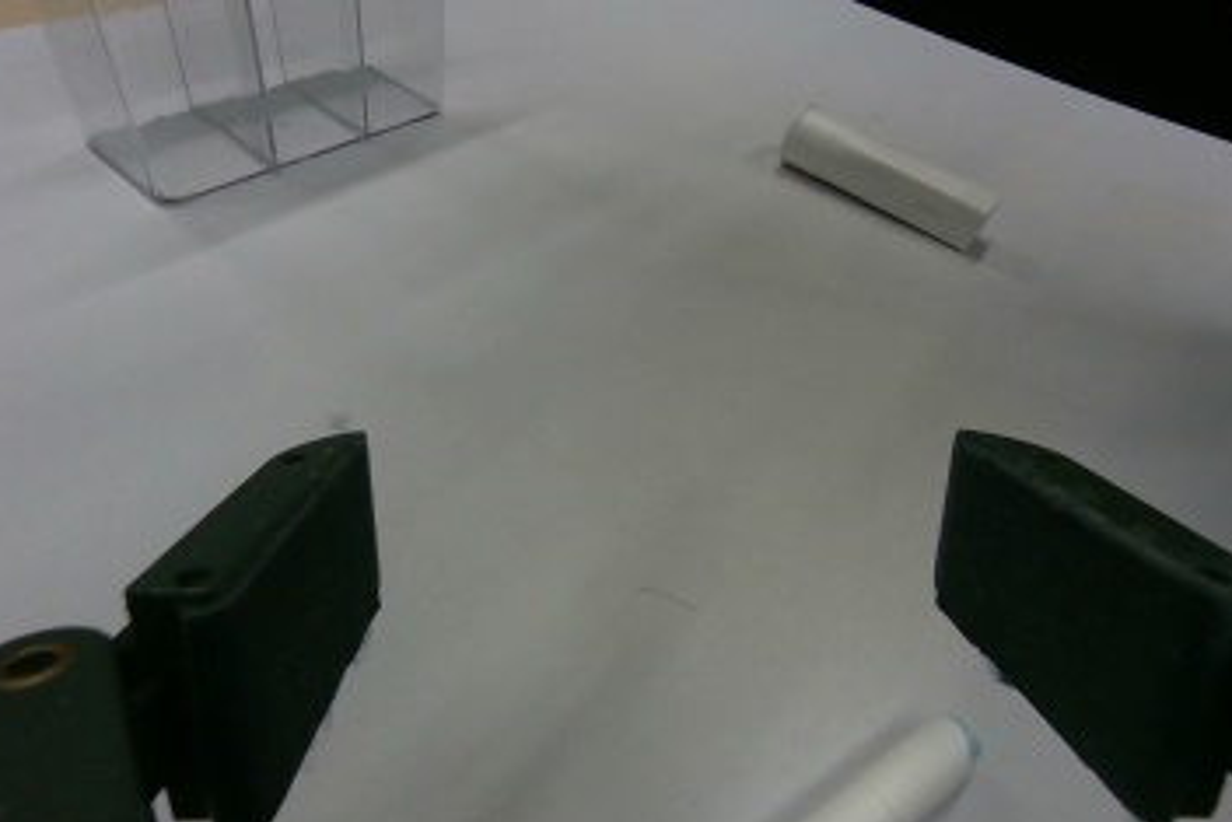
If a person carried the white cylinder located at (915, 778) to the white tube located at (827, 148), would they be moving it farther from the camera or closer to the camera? farther
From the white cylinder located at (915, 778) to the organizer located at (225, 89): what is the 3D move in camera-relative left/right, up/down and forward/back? 7 in to the left, 7 in up, 4 in forward
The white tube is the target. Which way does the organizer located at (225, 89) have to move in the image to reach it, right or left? right
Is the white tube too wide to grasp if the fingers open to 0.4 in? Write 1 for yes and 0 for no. 1
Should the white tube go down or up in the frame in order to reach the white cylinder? down
